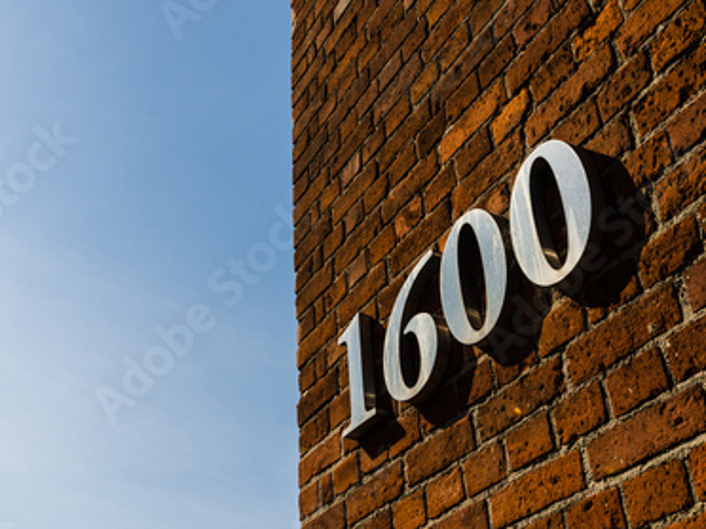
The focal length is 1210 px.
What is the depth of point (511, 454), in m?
1.643
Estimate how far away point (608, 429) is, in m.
1.511
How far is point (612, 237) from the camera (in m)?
1.566
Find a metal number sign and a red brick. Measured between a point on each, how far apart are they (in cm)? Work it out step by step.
Metal number sign: at (462, 285), depth: about 178.2 cm
Red brick: at (623, 332), depth: about 152.3 cm
Offset in the image plane: about 16.3 cm
Depth offset = 178.2 - 152.3 = 25.9 cm
Distance = sqrt(offset in the image plane^2 + depth offset^2) = sqrt(16.3^2 + 25.9^2) = 30.6 cm
